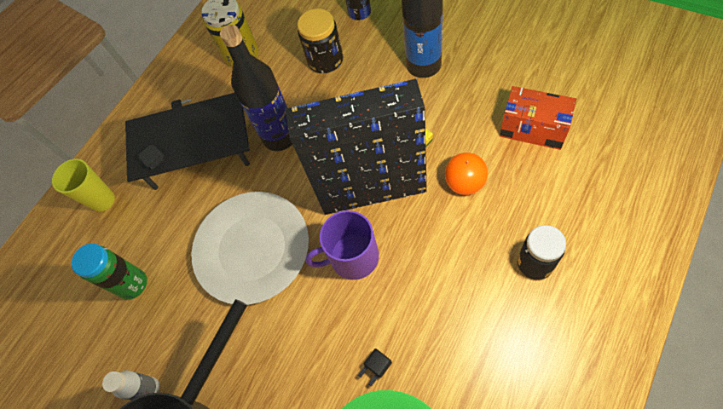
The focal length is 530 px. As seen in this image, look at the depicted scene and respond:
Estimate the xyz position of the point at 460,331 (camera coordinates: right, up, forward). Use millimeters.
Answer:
(166, -214, 888)

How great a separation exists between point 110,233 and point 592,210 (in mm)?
917

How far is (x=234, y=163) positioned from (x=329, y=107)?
38.1cm

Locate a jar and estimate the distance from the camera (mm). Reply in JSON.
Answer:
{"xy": [541, 252], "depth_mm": 819}

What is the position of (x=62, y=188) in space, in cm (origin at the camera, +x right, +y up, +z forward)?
(-56.7, 3.0, 100.5)

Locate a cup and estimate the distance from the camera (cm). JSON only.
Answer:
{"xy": [88, 191], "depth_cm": 99.8}

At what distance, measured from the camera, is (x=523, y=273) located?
90.7cm

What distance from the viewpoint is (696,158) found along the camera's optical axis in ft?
3.17

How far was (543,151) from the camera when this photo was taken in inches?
39.78

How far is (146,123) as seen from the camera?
1066 millimetres

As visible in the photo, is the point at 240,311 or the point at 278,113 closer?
the point at 240,311

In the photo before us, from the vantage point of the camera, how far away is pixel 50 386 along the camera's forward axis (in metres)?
0.93

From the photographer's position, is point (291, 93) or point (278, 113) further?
point (291, 93)

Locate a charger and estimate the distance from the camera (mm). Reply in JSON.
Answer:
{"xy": [376, 365], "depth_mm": 861}

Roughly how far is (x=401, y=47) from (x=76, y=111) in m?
1.69

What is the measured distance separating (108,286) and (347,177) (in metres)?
0.45

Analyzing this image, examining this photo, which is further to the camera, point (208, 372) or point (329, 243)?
point (329, 243)

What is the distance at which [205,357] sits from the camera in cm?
81.3

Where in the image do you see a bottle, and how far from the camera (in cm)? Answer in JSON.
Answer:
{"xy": [130, 384], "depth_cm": 82.6}

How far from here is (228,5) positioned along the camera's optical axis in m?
1.08

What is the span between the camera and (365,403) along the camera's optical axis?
2.775ft
